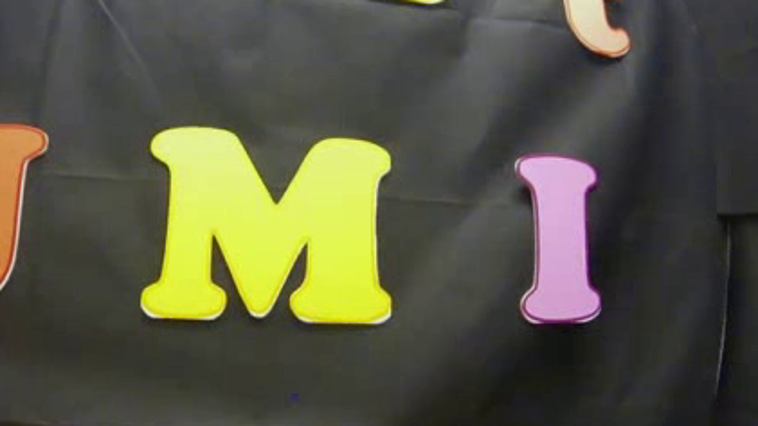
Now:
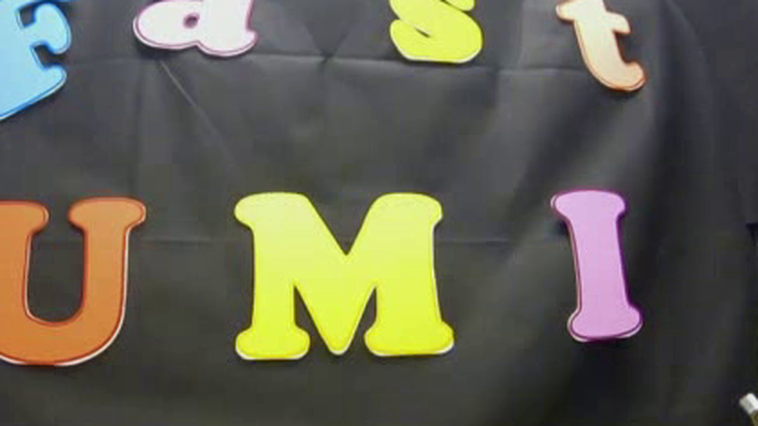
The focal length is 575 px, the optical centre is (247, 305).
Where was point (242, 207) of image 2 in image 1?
[160, 142]
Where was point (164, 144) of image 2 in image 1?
[78, 68]
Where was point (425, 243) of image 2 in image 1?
[368, 197]
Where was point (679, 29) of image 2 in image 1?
[672, 2]
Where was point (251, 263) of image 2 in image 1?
[165, 206]
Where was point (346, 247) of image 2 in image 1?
[277, 194]
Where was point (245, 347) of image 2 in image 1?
[152, 303]
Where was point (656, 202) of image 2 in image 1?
[628, 178]
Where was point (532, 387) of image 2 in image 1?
[473, 370]
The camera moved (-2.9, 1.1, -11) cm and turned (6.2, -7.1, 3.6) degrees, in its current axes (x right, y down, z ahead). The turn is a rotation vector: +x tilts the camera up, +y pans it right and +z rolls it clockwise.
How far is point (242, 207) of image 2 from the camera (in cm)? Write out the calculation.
Match in image 1: (160, 142)
Lens distortion: too large to triangulate
Estimated depth ≈ 84.0 cm
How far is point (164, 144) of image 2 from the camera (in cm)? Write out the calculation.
Match in image 1: (78, 68)
Lens distortion: too large to triangulate
Estimated depth ≈ 85.7 cm
